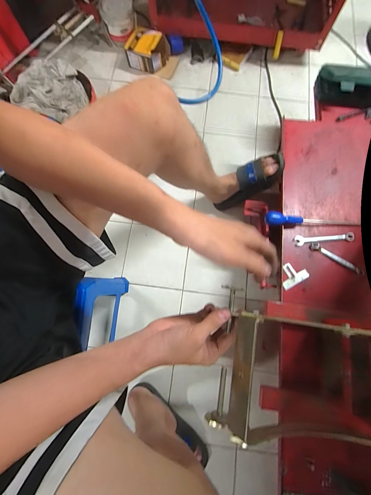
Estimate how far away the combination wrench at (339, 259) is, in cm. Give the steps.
Edges: (310, 244), (364, 273)
Actual span across the line of sight ~ 14.9 cm
Span in the image = sqrt((364 - 310)**2 + (273 - 244)**2) = 61 px
Focal length ~ 230 px
Depth = focal length * actual span / span in the image = 230 * 14.9 / 61 = 56.2 cm
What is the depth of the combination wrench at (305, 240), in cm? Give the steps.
Edges: (293, 241), (354, 237)
Actual span across the line of sight ~ 15.5 cm
Span in the image = sqrt((354 - 293)**2 + (241 - 237)**2) = 61 px
Depth = focal length * actual span / span in the image = 230 * 15.5 / 61 = 58.4 cm
